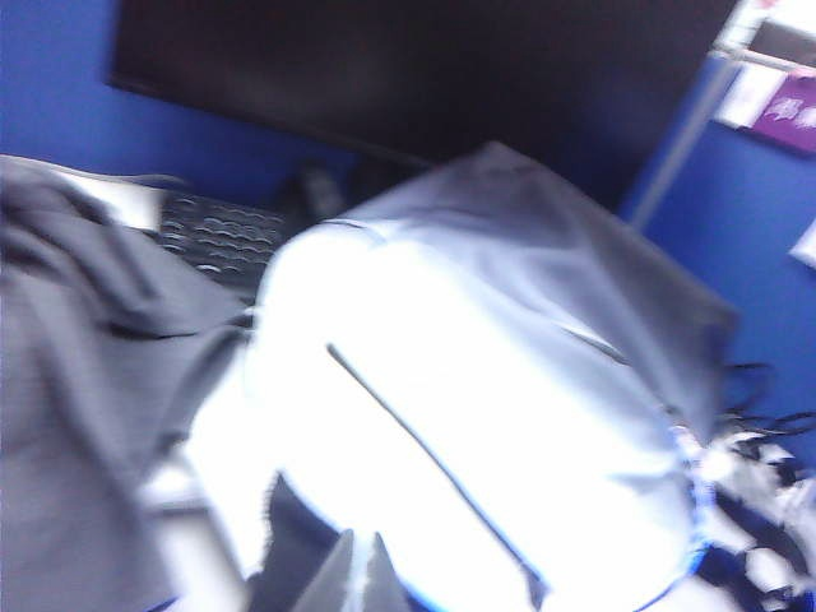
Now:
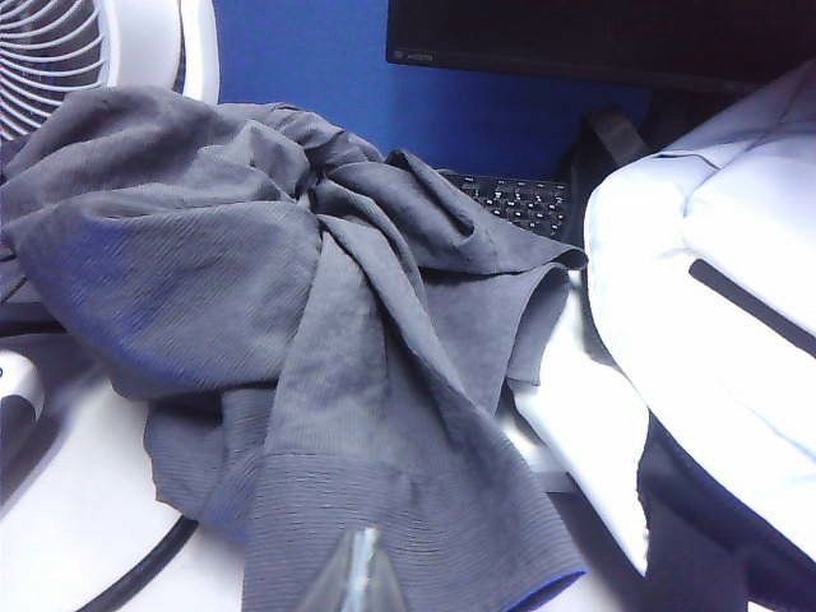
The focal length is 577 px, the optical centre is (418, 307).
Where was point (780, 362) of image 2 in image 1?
[365, 422]
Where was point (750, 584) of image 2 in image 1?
hidden
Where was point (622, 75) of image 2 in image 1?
[329, 136]
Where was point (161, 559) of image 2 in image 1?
out of view
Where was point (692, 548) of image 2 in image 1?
[296, 553]
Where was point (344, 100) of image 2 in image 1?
[56, 92]
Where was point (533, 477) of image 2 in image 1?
[156, 528]
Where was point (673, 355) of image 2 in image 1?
[298, 413]
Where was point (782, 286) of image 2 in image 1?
[377, 365]
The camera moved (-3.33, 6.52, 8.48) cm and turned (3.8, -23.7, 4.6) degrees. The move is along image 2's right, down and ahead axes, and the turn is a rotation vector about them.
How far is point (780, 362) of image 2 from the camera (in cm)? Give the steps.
In image 1: (365, 422)
Lens distortion: small
Without the rotation = (365, 422) rotated by (-3.8, 23.7, -4.6) degrees = (624, 464)
Disparity in x = 624 - 780 = -156 px
Pixels from centre = 624 - 418 = 206 px
Depth = (focal length * move right - pixels from centre * move ahead) / disparity = (577 * (-3.33) - 206 * 8.48) / (-156) = (-1921.41 - 1746.88) / (-156) = -3668.29 / (-156) = 23.5 cm
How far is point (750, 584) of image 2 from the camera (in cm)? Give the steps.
In image 1: hidden, so can't triangulate
Depth by eye ~ 24.0 cm
